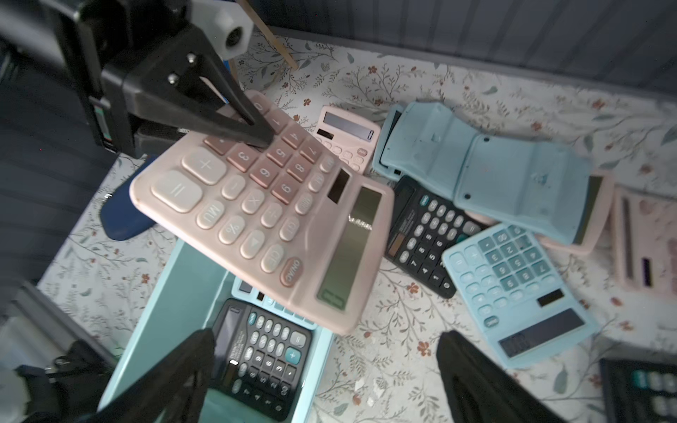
**How far from the camera would you say point (97, 101) is?**
About 0.124m.

**Can you tell if point (114, 87) is more than 0.081m away from the camera?**
Yes.

**Of point (511, 66) and point (403, 361), which sits deeper in the scene?**
Point (511, 66).

**Work out whether point (380, 200) or point (539, 356) is the more distant one.**
Point (539, 356).

**What depth would a depth sensor at the camera report for point (561, 236)?**
About 0.296m.

**Q: distance between point (403, 361) and point (97, 101)?**
About 0.406m.

